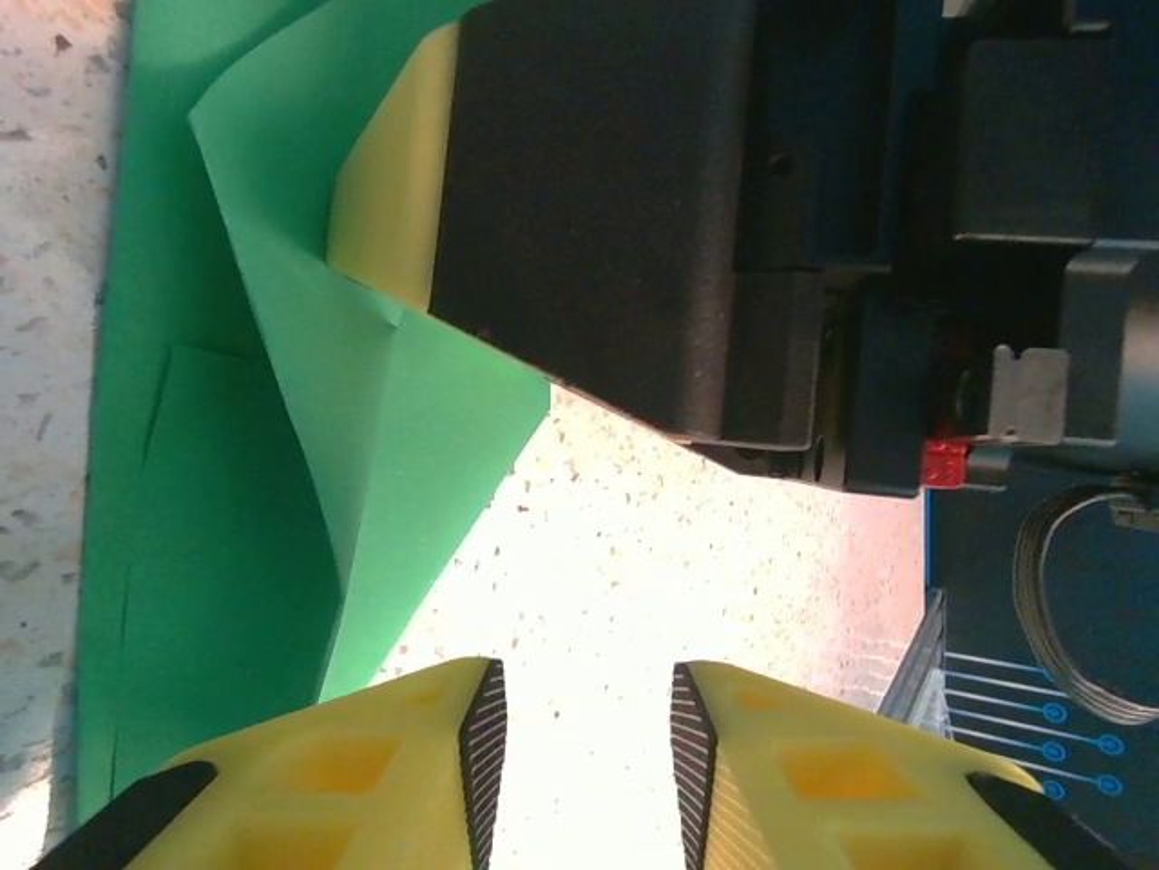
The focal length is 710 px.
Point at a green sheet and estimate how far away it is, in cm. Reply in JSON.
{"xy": [411, 417], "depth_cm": 13.6}
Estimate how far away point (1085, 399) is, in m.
0.066
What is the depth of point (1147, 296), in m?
0.083
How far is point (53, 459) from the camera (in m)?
0.089
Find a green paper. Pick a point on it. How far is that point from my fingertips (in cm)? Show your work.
Where the fingertips would meet: pixel (589, 693), depth ~ 9.3 cm
Green paper: pixel (236, 651), depth ~ 10.8 cm
Forward = object depth - fingertip depth = 10.8 - 9.3 = 1.5 cm
Right of the fingertips ~ -5.4 cm
Down from the fingertips ~ -0.1 cm
Total distance = sqrt(forward**2 + right**2 + down**2) = sqrt(1.5**2 + (-5.4)**2 + (-0.1)**2) = 5.6 cm
